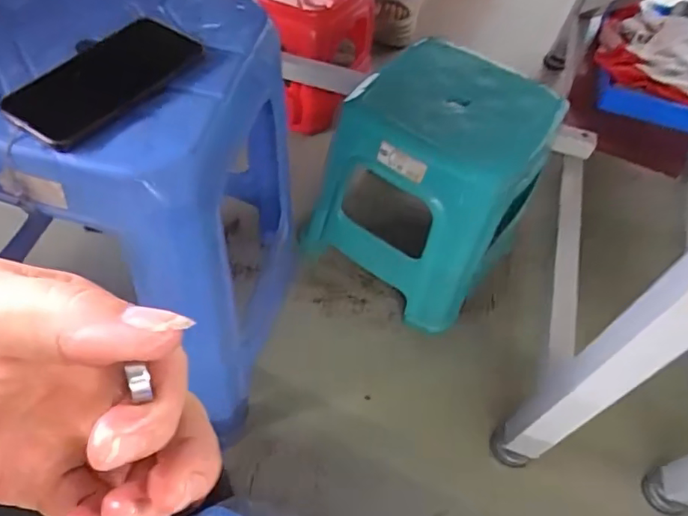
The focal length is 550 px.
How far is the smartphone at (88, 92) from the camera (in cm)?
44.8
